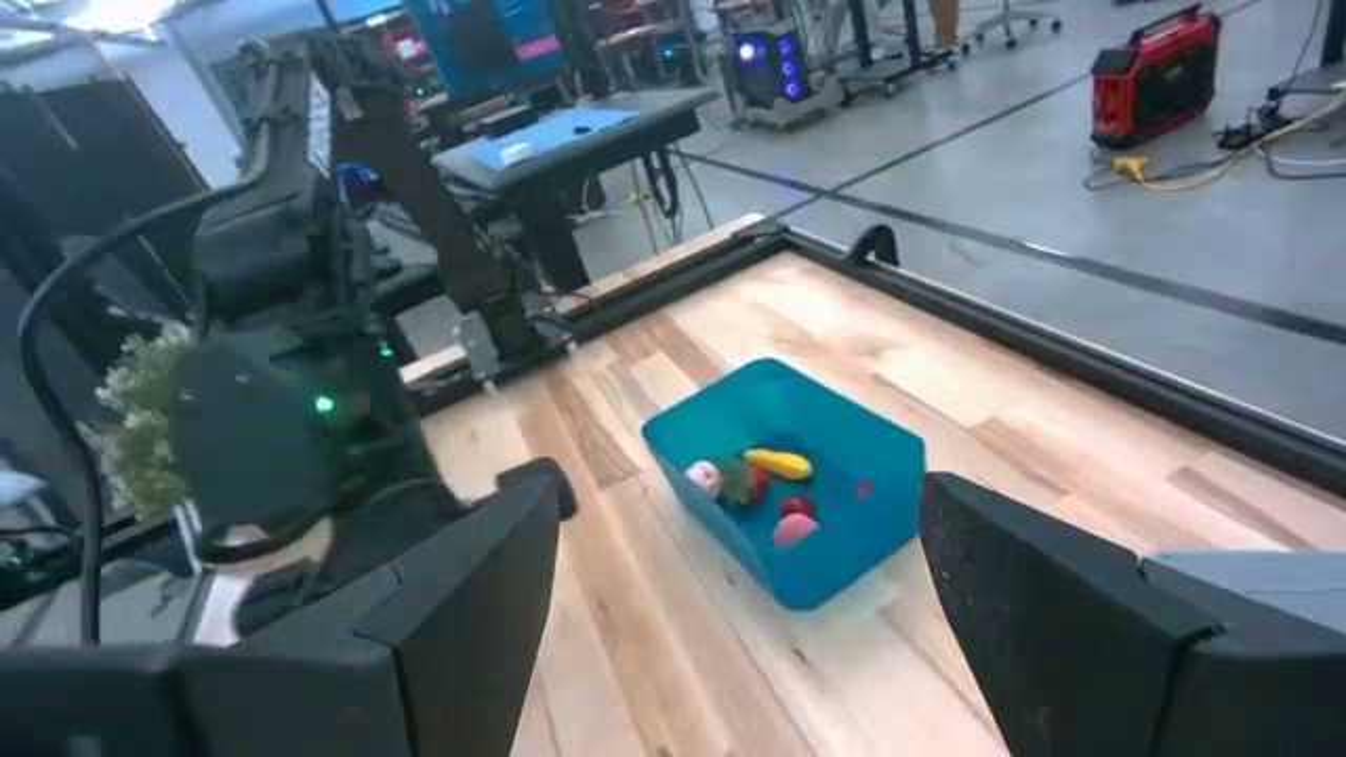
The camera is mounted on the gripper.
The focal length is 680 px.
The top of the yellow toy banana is 1.7 cm above the table.
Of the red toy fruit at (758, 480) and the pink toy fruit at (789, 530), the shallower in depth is the pink toy fruit.
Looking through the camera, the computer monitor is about 120.0 cm away.
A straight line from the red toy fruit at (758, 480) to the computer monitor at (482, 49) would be 103.5 cm long.
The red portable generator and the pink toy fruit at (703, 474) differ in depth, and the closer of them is the pink toy fruit.
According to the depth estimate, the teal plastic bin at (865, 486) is 47.6 cm from the camera.
